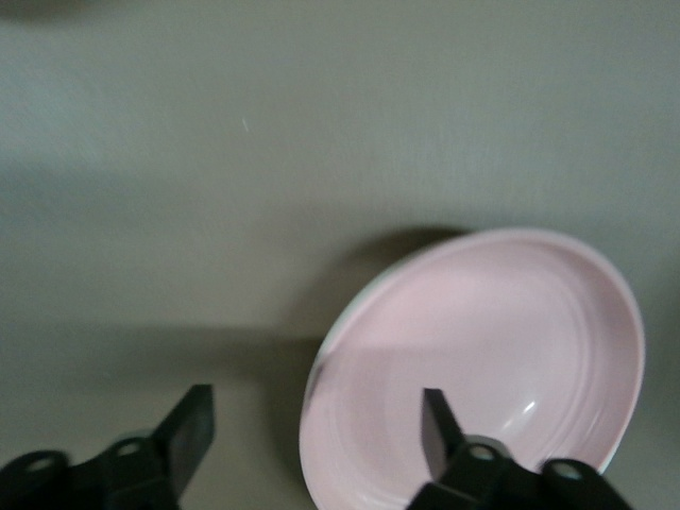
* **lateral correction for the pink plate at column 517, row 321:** right
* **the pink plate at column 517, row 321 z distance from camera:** 224 mm
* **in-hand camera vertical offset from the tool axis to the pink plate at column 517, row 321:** 23 mm up
